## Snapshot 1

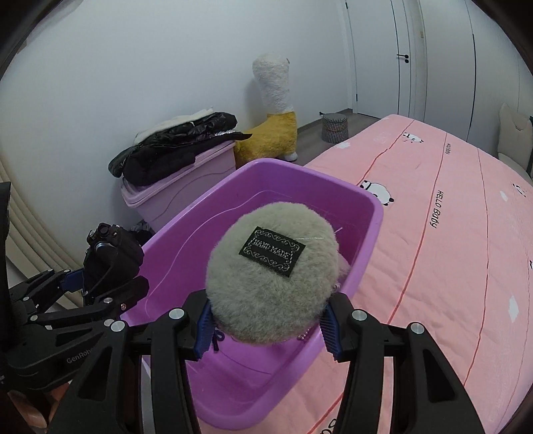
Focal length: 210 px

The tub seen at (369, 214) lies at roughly 10.7 inches from the camera.
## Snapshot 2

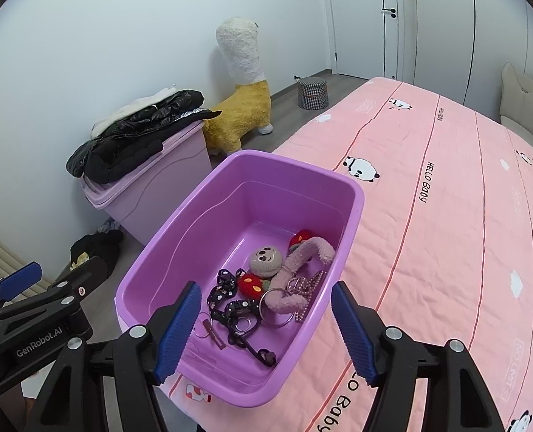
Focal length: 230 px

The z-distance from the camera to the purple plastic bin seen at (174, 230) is 13.5 inches.
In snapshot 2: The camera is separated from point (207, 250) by 17.0 inches.
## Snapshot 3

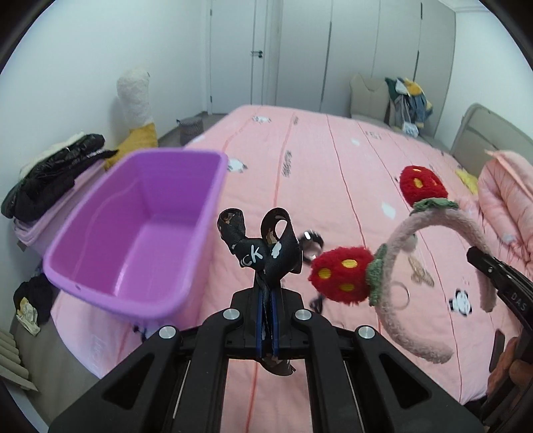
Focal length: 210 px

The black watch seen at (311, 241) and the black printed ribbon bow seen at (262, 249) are 14.2 inches apart.
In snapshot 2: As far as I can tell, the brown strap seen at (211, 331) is 15.6 inches from the camera.
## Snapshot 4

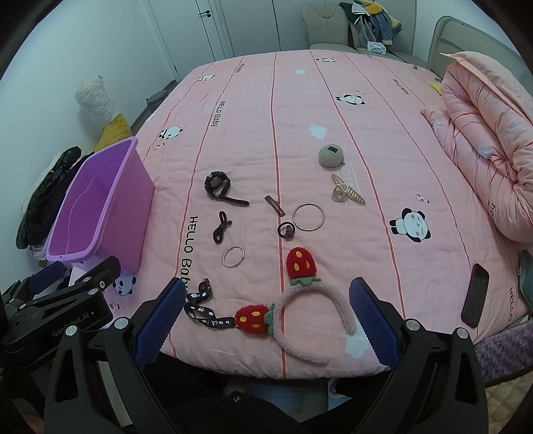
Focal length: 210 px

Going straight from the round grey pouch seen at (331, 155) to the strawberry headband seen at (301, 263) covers 11.6 inches.
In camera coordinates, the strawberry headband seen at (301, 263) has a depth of 14.8 inches.
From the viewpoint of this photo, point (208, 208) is 20.0 inches away.
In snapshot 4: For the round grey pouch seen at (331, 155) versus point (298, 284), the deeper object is the round grey pouch seen at (331, 155).
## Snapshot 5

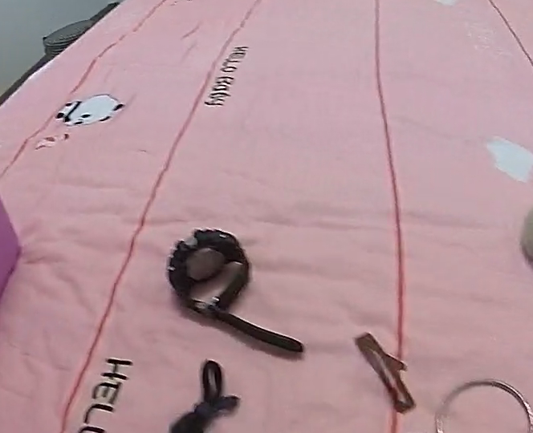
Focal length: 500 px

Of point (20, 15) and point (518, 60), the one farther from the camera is point (20, 15).
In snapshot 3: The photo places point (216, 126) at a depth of 40.3 inches.
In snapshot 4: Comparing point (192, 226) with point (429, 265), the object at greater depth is point (192, 226).
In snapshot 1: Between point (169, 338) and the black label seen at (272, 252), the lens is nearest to point (169, 338).
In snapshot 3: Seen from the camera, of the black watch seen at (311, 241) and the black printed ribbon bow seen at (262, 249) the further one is the black watch.
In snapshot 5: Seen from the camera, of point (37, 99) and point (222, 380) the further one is point (37, 99).
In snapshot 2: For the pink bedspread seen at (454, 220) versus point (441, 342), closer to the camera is point (441, 342).
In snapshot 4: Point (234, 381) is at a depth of 18.7 inches.
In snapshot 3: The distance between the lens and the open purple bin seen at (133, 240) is 16.5 inches.
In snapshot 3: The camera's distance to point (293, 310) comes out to 3.3 inches.
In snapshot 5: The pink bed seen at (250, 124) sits 23.9 inches from the camera.
